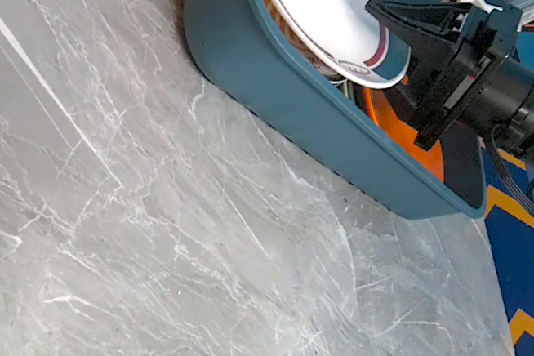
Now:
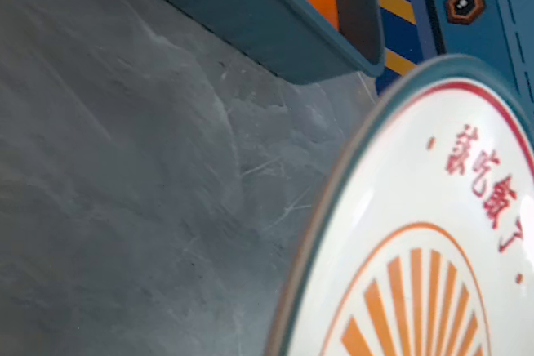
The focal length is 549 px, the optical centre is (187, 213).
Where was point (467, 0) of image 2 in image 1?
out of view
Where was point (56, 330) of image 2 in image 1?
out of view
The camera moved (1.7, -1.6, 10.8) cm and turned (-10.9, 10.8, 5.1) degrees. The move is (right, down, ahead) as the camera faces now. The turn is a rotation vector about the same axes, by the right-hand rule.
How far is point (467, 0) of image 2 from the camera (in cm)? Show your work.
Match in image 1: out of view, so can't triangulate
Estimated depth ≈ 66.3 cm
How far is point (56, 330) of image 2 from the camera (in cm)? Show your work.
Match in image 1: out of view, so can't triangulate
Estimated depth ≈ 22.2 cm
